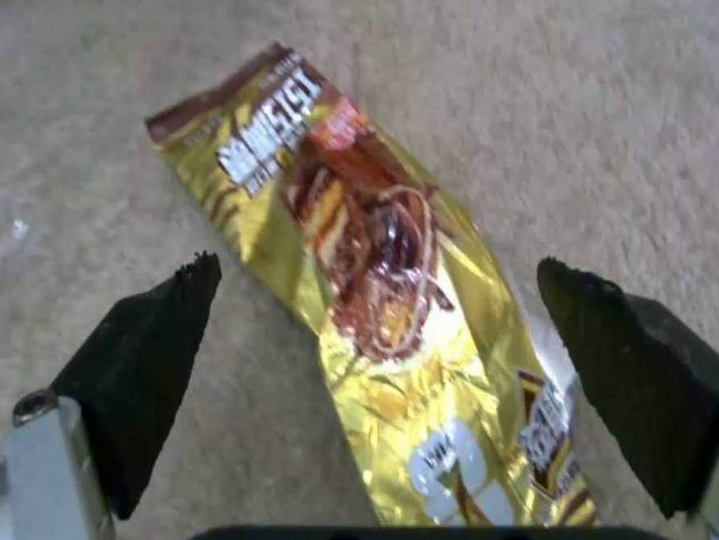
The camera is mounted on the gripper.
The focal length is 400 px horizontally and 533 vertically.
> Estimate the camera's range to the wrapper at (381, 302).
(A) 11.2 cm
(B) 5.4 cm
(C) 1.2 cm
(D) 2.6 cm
A
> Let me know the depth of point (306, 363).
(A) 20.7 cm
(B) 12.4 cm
B
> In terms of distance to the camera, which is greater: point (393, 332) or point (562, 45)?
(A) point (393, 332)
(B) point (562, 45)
B
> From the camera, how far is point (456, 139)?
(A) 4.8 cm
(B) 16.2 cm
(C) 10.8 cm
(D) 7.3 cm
B
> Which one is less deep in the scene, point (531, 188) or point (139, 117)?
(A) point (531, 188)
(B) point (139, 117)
A
